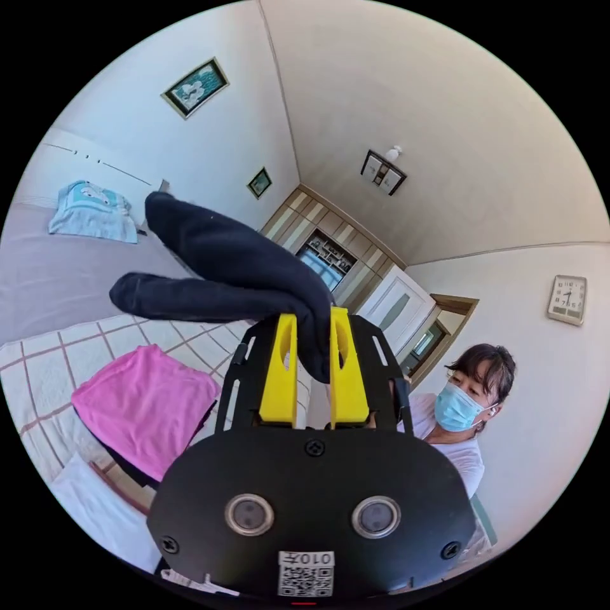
Give me the range from the camera to the point at 398,329. Measure in metres.
2.44 meters
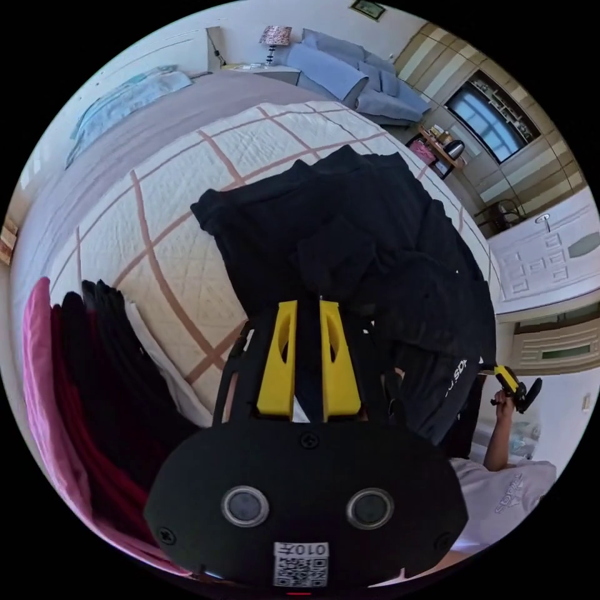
Give me the range from the camera to the point at 169,197. Measure in metres.
0.22 meters
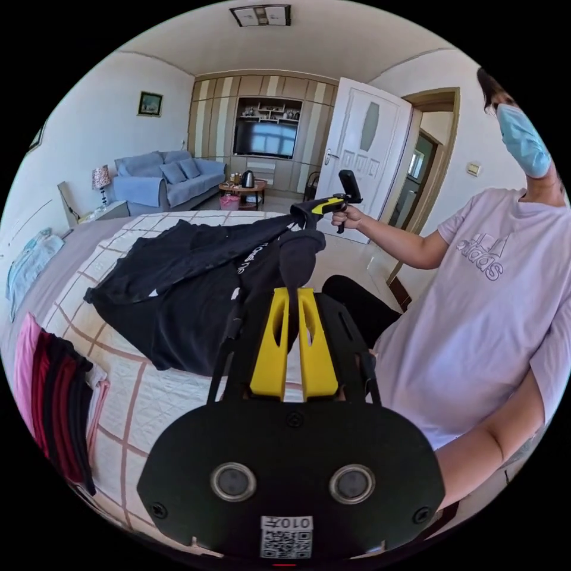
Give me the range from the camera to the point at 414,372. Measure in metres.
0.26 meters
